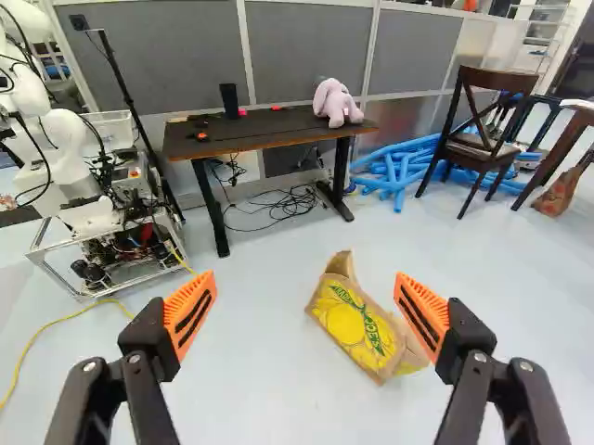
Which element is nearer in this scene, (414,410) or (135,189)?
(414,410)

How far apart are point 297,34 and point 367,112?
0.752 metres

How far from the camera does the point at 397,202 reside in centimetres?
168.0

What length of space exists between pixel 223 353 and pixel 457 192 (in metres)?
2.097

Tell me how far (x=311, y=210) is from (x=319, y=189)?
0.991ft

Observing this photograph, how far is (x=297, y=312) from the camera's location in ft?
3.537

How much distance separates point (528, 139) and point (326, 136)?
128.20 inches

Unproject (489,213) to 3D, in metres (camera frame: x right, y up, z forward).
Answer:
(1.403, 0.146, 1.695)

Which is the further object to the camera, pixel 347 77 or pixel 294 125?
pixel 347 77

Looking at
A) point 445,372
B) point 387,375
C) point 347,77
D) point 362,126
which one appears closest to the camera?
point 445,372

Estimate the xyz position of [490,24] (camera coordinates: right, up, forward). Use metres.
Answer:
(1.479, 1.682, 1.705)

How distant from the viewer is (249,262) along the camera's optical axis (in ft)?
4.294

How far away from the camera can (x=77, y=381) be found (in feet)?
0.306

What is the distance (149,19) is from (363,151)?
5.399 ft

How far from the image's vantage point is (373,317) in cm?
80.2

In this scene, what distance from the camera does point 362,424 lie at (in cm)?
76.1

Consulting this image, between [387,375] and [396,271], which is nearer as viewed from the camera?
[387,375]

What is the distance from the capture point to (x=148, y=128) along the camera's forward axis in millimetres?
1324

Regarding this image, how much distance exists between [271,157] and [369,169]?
0.965 metres

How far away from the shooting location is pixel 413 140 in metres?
2.084

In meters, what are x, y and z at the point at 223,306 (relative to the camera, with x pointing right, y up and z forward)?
(-0.413, -0.365, 1.099)

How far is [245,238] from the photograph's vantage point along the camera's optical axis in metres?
1.466

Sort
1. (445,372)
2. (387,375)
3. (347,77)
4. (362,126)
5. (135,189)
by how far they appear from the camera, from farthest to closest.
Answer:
1. (347,77)
2. (362,126)
3. (135,189)
4. (387,375)
5. (445,372)
